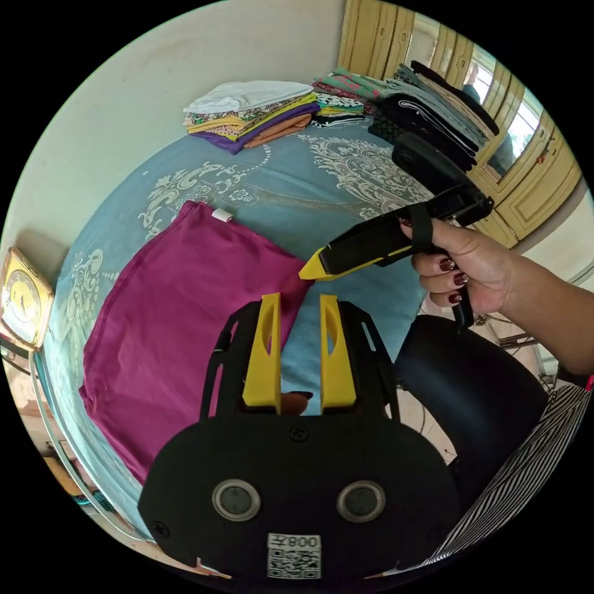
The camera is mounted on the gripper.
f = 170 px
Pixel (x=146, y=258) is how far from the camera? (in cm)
28.0
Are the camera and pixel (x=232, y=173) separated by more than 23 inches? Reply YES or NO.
NO
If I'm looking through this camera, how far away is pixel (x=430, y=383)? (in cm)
21.4
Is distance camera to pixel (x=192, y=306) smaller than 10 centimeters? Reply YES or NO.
NO
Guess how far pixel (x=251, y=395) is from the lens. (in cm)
6.3
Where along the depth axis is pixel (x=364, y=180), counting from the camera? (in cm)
37.8
